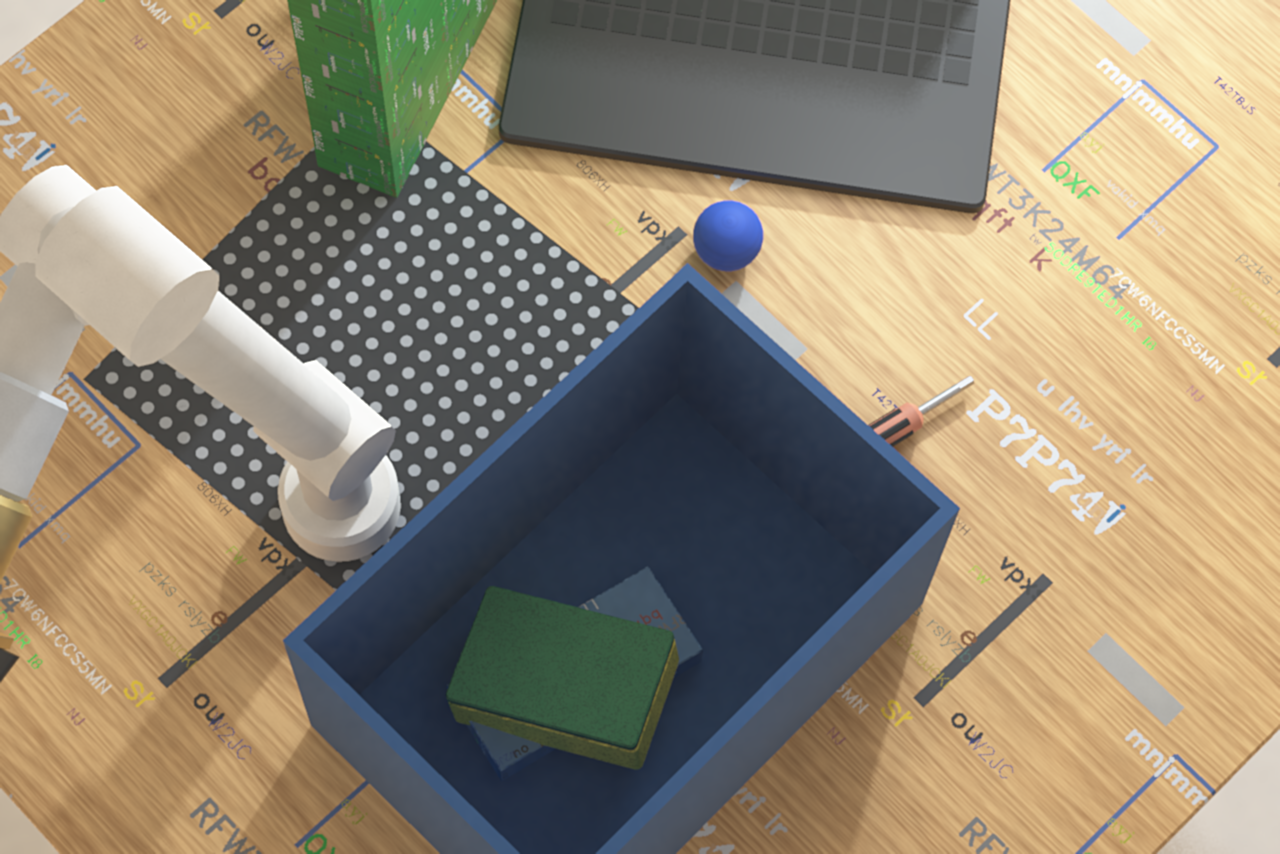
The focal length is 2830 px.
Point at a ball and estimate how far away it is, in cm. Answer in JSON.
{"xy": [728, 235], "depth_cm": 168.6}
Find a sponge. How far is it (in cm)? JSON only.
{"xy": [564, 676], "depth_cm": 157.0}
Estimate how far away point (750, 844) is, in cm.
159.7
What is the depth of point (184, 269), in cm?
118.0
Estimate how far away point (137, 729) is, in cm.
161.2
